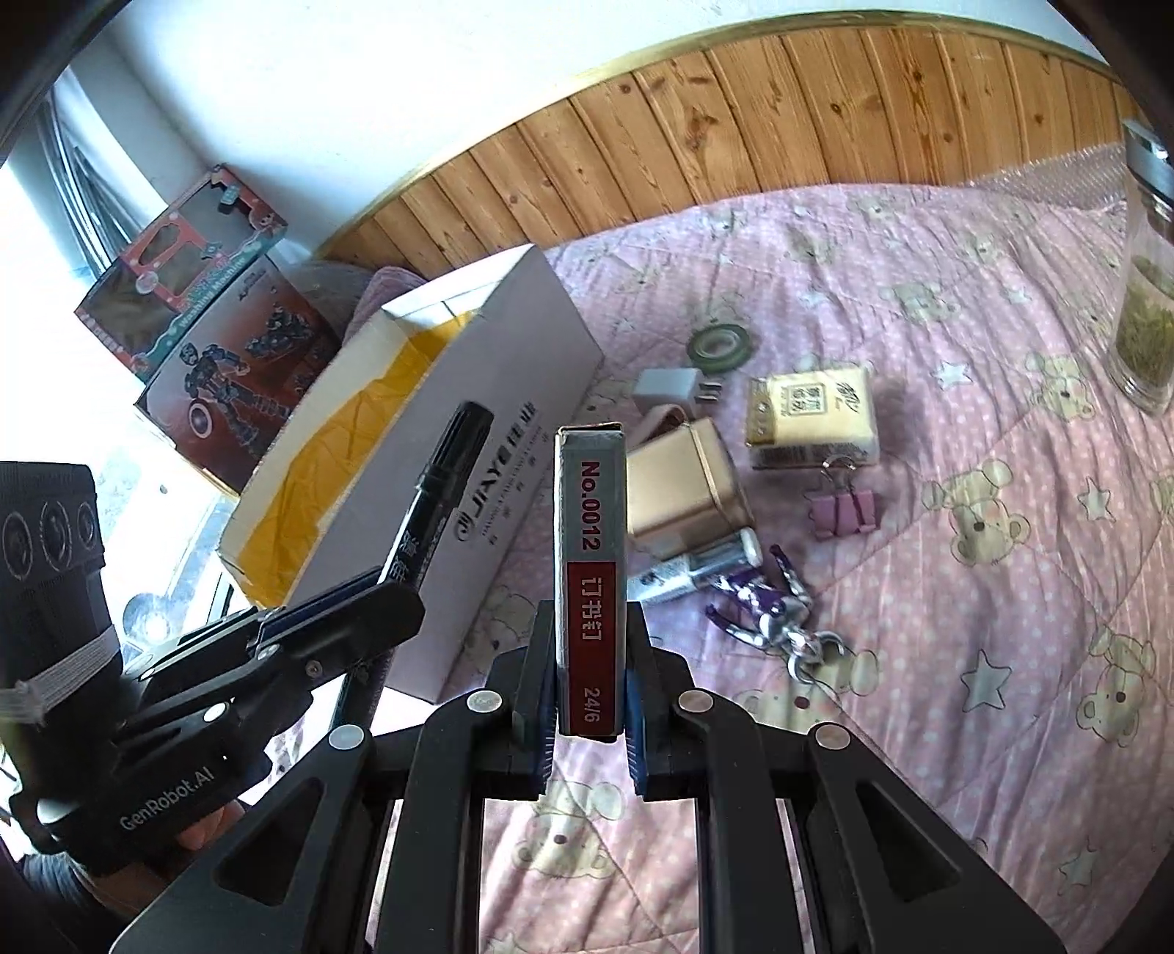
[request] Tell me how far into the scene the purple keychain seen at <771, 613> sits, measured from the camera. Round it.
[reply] It's 19 centimetres away.
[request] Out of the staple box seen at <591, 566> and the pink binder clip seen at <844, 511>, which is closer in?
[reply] The closer one is the staple box.
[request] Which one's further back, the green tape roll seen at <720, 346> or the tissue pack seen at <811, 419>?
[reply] My answer is the green tape roll.
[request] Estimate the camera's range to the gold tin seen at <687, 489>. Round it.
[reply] The gold tin seen at <687, 489> sits about 20 centimetres away.
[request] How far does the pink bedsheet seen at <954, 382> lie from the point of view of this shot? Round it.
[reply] The depth is 20 centimetres.
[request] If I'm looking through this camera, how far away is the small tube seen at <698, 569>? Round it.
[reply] The small tube seen at <698, 569> sits about 21 centimetres away.
